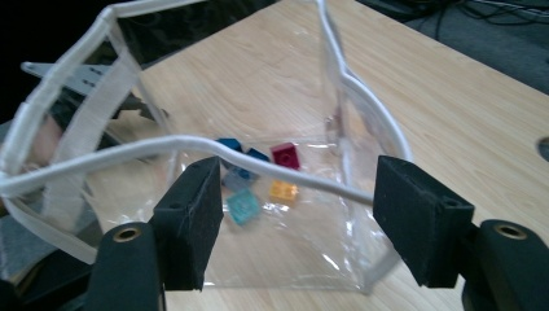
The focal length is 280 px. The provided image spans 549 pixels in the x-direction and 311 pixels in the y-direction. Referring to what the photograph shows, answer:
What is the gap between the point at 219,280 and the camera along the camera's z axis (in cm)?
30.8

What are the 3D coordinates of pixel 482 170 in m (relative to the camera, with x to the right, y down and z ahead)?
(0.261, 0.019, 0.350)

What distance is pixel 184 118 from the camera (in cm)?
44.9

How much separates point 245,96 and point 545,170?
16.26 inches

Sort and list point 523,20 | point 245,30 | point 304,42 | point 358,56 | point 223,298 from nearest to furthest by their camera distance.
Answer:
1. point 223,298
2. point 358,56
3. point 304,42
4. point 245,30
5. point 523,20

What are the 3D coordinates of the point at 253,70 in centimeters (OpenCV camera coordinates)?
(-3.7, -14.9, 49.5)

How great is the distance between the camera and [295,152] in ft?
1.188

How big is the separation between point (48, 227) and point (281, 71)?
1.297ft

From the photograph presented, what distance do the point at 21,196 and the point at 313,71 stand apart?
0.418m

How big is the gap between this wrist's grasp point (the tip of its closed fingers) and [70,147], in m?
0.212

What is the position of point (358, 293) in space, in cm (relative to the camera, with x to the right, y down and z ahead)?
(8.7, 14.3, 28.9)

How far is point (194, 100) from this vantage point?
0.468 metres

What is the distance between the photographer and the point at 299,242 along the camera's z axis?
12.71 inches

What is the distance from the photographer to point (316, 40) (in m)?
0.524

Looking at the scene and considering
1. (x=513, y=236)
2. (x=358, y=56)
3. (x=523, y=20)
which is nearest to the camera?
(x=513, y=236)

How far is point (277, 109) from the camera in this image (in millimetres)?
439

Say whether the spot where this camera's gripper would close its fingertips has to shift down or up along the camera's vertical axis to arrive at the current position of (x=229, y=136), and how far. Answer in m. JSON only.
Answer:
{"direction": "up", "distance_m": 0.034}

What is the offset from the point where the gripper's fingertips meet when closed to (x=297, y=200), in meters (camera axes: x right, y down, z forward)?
(0.020, 0.049, 0.239)

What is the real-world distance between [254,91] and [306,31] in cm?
18.0

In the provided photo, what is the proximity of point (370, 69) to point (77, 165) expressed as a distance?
44.1cm

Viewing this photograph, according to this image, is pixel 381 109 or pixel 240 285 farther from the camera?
pixel 240 285

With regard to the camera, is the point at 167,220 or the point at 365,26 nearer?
the point at 167,220

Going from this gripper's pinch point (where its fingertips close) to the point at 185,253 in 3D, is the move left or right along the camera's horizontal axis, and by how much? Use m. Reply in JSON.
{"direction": "left", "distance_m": 0.031}

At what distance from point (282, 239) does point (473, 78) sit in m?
0.385

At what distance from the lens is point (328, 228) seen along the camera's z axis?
32.8 centimetres

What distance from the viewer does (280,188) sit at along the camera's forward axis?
33.8 cm

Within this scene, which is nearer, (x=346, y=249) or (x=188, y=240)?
(x=188, y=240)
